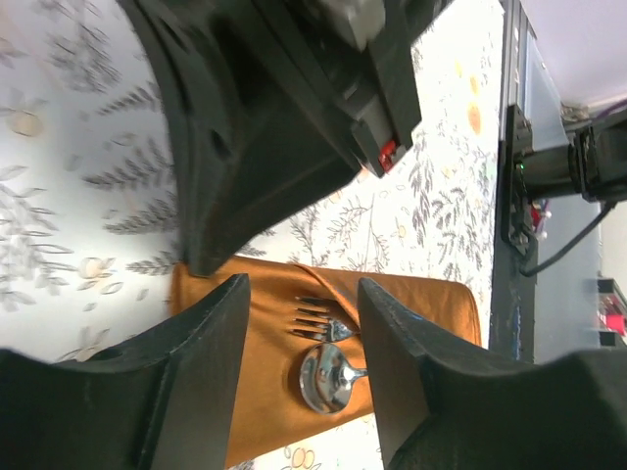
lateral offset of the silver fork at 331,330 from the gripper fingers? right by 15 mm
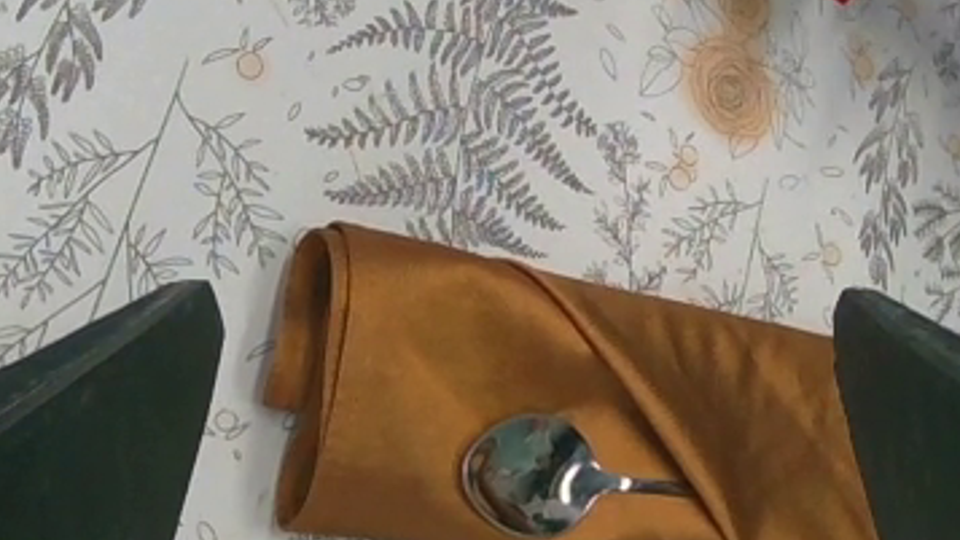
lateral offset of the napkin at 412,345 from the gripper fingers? left by 32 mm
